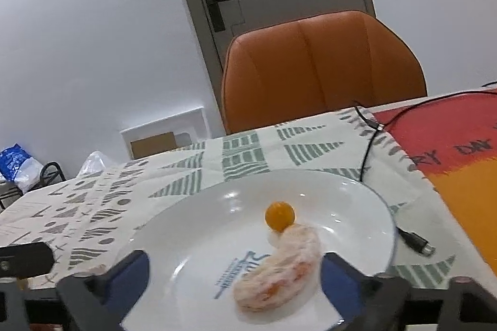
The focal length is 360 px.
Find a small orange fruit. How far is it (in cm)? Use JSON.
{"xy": [280, 215], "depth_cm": 28.0}
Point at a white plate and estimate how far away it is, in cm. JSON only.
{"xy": [216, 234], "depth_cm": 31.5}
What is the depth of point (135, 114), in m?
1.825
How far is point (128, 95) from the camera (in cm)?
178.4
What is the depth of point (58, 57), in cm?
170.0
